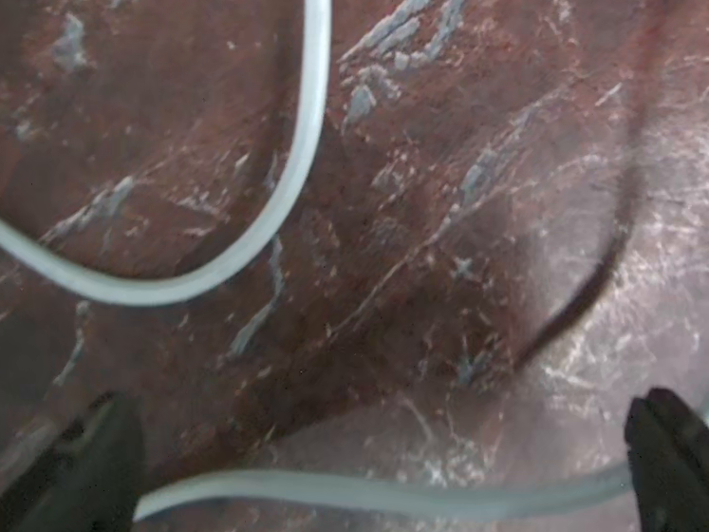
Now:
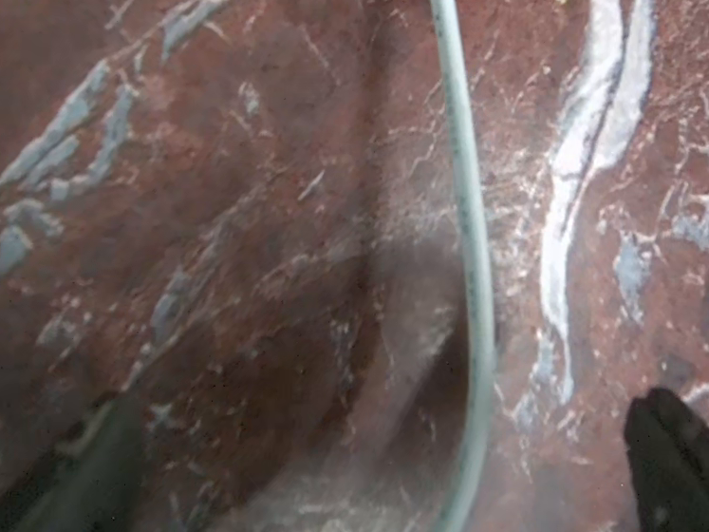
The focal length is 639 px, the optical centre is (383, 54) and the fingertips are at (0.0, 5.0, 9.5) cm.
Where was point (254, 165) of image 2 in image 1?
[560, 68]
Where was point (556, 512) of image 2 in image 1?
out of view
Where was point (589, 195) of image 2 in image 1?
out of view
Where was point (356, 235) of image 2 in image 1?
[644, 147]
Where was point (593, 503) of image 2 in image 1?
out of view
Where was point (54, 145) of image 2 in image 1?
[400, 24]
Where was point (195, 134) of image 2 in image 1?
[513, 32]
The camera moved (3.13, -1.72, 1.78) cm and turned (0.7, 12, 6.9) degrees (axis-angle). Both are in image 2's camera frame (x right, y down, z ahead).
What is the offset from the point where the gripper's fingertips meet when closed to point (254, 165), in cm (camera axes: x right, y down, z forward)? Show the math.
Match in image 1: (560, 68)
Lens distortion: small
With the camera's turn undone = (560, 68) rotated by (-0.7, -12, -6.9) degrees = (423, 62)
Disparity in x = 423 - 254 = 169 px
Pixels from centre = 423 - 383 = 40 px
Depth = (focal length * move right - pixels from centre * move ahead) / disparity = (639 * 3.13 - 40 * 1.78) / 169 = (2000.07 - 71.2) / 169 = 1928.87 / 169 = 11.4 cm
Right of the camera = (x - centre x) * depth / focal length = (254 - 383) * 11.4 / 639 = -2.3 cm
Down from the camera = (y - centre y) * depth / focal length = (165 - 54) * 11.4 / 639 = 2.0 cm
Offset = (right, down, depth) - fingertips = (-2.3, 2.0, 11.4) - (0.0, 5.0, 9.5) = (-2.3, -3.0, 1.9) cm
Between the fingers? no
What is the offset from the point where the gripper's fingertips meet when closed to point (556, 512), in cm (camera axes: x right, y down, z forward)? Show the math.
Match in image 1: out of view, so can't triangulate
Estimated depth ~ 12.4 cm
Right of the camera ~ 3.4 cm
Down from the camera ~ 8.3 cm
Offset = (right, down, depth) - fingertips = (3.4, 8.3, 12.4) - (0.0, 5.0, 9.5) = (3.4, 3.3, 2.9) cm
Between the fingers? no
